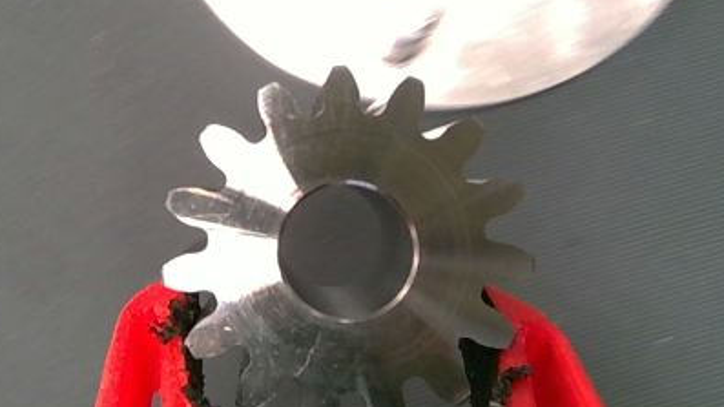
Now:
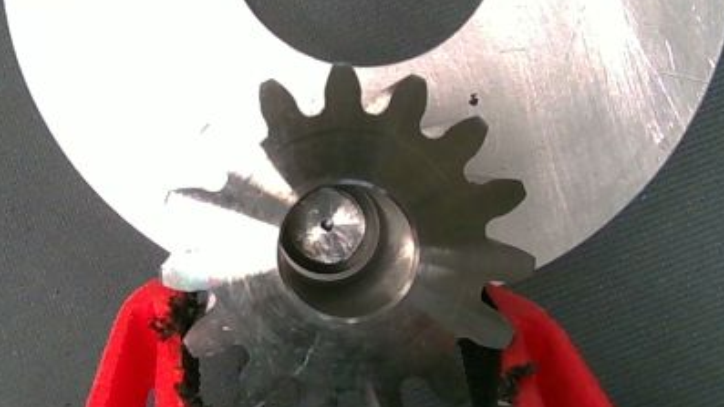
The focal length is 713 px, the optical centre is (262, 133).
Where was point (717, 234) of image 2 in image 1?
[692, 91]
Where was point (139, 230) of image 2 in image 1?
[236, 43]
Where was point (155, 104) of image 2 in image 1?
out of view
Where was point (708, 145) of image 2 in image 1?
[691, 21]
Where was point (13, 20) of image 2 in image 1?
out of view
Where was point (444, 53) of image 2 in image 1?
out of view
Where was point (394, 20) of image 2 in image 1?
out of view
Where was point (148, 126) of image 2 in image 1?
out of view
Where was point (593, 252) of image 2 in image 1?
[594, 95]
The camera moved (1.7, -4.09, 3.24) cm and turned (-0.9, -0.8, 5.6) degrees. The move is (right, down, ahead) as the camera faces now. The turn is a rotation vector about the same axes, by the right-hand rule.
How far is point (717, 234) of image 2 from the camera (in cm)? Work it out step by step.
In image 1: (692, 91)
Lens distortion: small
Corrected for the turn = (692, 91) rotated by (0.9, 0.8, -5.6) degrees = (700, 37)
Disparity in y = 37 − 234 = -197 px
Pixels from centre = 37 − 133 = -96 px
Depth = (focal length × move down − pixels from centre × move ahead) / disparity = (713 × (-4.09) − (-96) × 3.24) / (-197) = (-2916.17 − (-311.04)) / (-197) = -2605.13 / (-197) = 13.2 cm
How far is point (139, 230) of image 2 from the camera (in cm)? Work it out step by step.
In image 1: (236, 43)
Lens distortion: small
Corrected for the turn = (236, 43) rotated by (0.9, 0.8, -5.6) degrees = (237, 34)
Disparity in y = 34 − 230 = -196 px
Pixels from centre = 34 − 133 = -99 px
Depth = (focal length × move down − pixels from centre × move ahead) / disparity = (713 × (-4.09) − (-99) × 3.24) / (-196) = (-2916.17 − (-320.76)) / (-196) = -2595.41 / (-196) = 13.2 cm
